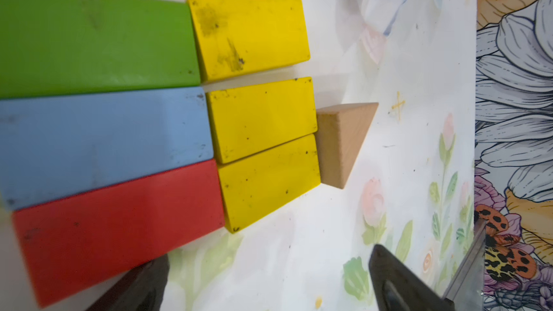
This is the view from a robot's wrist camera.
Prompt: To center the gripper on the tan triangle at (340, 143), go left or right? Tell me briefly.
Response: Right, I think.

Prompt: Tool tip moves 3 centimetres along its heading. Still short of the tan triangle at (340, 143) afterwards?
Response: yes

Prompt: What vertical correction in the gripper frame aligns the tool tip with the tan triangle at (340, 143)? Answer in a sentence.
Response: Shift 3.1 centimetres up.

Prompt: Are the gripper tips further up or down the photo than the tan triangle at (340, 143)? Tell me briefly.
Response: In the photo, the gripper tips appear further down.

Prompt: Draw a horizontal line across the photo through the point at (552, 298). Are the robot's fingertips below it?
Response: No.

